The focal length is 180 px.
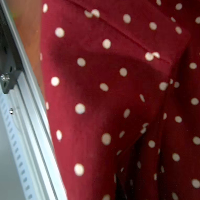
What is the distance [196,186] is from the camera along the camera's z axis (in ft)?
0.305

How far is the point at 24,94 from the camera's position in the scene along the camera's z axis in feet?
0.812

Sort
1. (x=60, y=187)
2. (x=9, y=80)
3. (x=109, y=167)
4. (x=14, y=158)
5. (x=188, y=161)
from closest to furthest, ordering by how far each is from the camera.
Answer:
(x=109, y=167)
(x=188, y=161)
(x=60, y=187)
(x=9, y=80)
(x=14, y=158)

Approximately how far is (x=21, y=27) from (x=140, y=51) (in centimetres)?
20.9

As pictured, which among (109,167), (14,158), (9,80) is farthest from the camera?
(14,158)

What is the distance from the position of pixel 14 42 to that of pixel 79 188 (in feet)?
0.791

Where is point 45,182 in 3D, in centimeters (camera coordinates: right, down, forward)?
(-6.7, 9.5, 23.0)

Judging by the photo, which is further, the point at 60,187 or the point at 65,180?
the point at 60,187

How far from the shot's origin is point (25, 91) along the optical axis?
0.796 ft

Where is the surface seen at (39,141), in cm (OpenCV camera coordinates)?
(-7.6, 4.8, 23.0)

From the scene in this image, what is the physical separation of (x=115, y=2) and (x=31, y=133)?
212 millimetres

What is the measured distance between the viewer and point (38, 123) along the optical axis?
0.228m

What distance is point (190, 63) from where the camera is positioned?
8.6 cm

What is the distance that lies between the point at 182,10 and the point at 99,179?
8.3 cm

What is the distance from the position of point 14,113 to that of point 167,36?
0.254 metres

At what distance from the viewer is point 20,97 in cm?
25.6

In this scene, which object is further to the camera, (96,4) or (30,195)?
(30,195)

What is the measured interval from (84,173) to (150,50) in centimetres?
5.8

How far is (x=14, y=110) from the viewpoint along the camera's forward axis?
27.1cm

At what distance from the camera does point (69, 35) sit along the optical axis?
0.242 ft

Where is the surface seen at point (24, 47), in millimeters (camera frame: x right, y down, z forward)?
(-102, -66, 236)

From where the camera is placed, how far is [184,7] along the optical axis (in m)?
0.086
